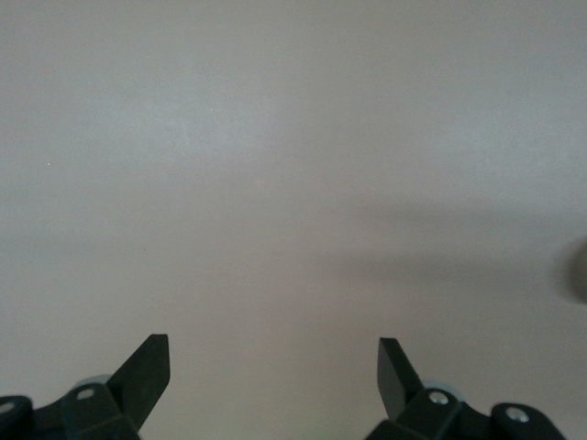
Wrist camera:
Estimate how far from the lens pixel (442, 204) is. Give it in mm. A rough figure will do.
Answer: 573
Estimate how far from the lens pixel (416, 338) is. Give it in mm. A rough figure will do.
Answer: 606
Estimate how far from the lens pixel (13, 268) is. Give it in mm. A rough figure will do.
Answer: 612
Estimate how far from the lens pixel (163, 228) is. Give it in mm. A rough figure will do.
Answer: 594
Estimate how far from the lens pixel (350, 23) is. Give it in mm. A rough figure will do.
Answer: 539
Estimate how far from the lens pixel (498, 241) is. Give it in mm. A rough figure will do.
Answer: 578
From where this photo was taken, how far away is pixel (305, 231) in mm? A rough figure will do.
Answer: 587
